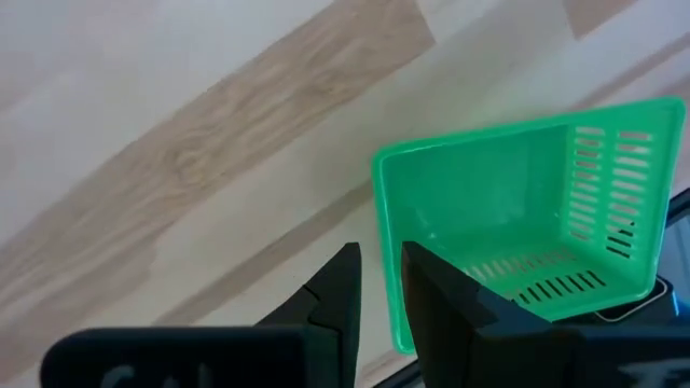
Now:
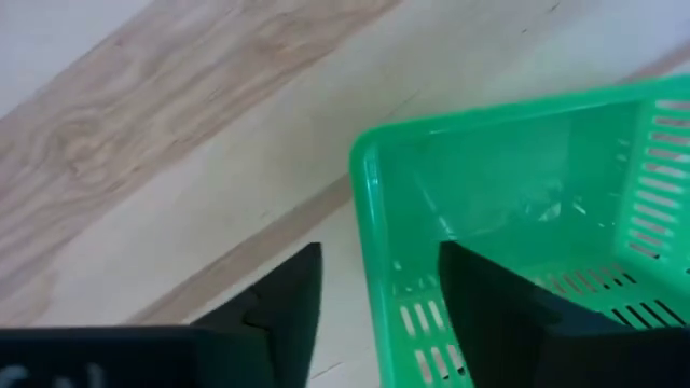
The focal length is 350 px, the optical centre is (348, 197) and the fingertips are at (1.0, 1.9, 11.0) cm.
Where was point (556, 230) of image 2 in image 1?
[519, 222]
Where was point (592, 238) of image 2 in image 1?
[544, 227]
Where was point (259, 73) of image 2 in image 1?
[313, 107]
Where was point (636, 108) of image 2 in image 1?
[565, 131]
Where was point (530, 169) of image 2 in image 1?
[500, 175]
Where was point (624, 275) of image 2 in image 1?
[566, 254]
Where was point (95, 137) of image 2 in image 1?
[199, 151]
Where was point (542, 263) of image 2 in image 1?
[510, 248]
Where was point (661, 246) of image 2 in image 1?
[589, 231]
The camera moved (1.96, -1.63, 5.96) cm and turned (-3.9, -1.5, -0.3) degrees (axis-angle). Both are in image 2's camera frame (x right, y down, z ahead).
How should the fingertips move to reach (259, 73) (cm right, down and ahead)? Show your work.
In image 1: (313, 107)
Lens distortion: small
With the camera's turn undone = (313, 107) rotated by (3.9, 1.5, 0.3) degrees = (322, 81)
Disparity in x = 322 - 259 = 63 px
Pixels from centre = 322 - 348 = -26 px
Depth = (focal length × move right - pixels from centre × move ahead) / disparity = (350 × 1.96 - (-26) × 5.96) / 63 = (686 - (-154.96)) / 63 = 840.96 / 63 = 13.3 cm
Right of the camera = (x - centre x) × depth / focal length = (259 - 348) × 13.3 / 350 = -3.4 cm
Down from the camera = (y - centre y) × depth / focal length = (73 - 197) × 13.3 / 350 = -4.7 cm
Offset = (right, down, depth) - fingertips = (-3.4, -4.7, 13.3) - (1.0, 1.9, 11.0) = (-4.4, -6.6, 2.3) cm
Between the fingers? no
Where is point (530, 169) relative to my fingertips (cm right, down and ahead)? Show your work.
In image 1: (500, 175)
Lens distortion: small
With the camera's turn undone = (500, 175) rotated by (3.9, 1.5, 0.3) degrees = (512, 151)
Disparity in x = 512 - 530 = -18 px
Pixels from centre = 512 - 348 = 164 px
Depth = (focal length × move right - pixels from centre × move ahead) / disparity = (350 × 1.96 - 164 × 5.96) / (-18) = (686 - 977.44) / (-18) = -291.44 / (-18) = 16.2 cm
Right of the camera = (x - centre x) × depth / focal length = (530 - 348) × 16.2 / 350 = 8.4 cm
Down from the camera = (y - centre y) × depth / focal length = (169 - 197) × 16.2 / 350 = -1.3 cm
Offset = (right, down, depth) - fingertips = (8.4, -1.3, 16.2) - (1.0, 1.9, 11.0) = (7.4, -3.2, 5.2) cm
Between the fingers? no
